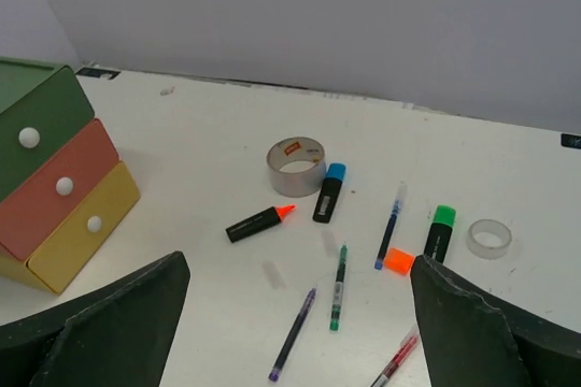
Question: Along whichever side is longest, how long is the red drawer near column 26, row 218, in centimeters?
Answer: approx. 18.2 cm

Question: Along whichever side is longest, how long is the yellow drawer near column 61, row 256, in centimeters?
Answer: approx. 17.9 cm

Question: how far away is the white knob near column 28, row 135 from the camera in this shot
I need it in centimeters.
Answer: approx. 44.1 cm

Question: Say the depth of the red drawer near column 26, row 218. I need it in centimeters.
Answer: approx. 46.8 cm

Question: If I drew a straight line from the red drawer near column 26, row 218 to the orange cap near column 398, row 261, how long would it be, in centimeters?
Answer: approx. 43.2 cm

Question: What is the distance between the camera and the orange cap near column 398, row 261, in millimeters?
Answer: approx. 518 mm

